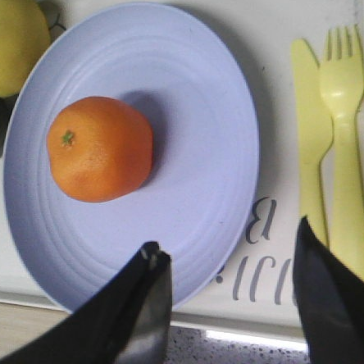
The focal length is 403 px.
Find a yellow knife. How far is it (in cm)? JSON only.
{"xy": [311, 143], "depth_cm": 25.2}
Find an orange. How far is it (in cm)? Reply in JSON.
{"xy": [100, 148], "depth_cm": 24.8}
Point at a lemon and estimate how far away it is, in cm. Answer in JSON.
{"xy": [2, 41], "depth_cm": 31.0}
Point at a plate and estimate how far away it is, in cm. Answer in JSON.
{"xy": [199, 134], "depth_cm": 29.0}
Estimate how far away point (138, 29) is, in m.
0.322
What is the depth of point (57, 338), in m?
0.069
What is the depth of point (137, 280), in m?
0.089
